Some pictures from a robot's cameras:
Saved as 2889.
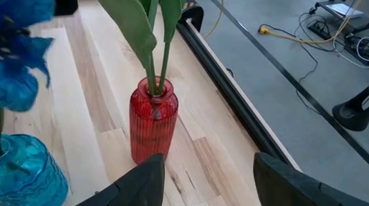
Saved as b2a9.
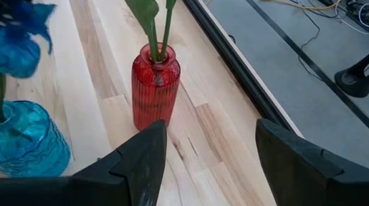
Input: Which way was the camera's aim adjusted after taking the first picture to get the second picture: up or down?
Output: Down.
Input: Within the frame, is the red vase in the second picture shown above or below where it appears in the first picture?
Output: Above.
